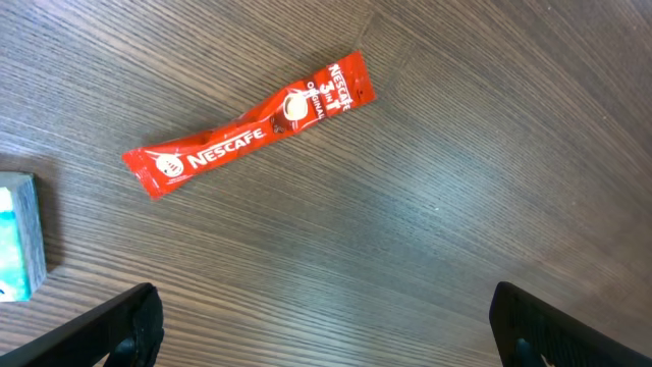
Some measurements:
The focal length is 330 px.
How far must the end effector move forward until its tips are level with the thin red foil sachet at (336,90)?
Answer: 140 mm
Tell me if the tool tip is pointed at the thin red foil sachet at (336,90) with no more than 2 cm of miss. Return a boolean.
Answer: False
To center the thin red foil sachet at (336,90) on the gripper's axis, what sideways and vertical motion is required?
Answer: Right 7 mm, up 34 mm
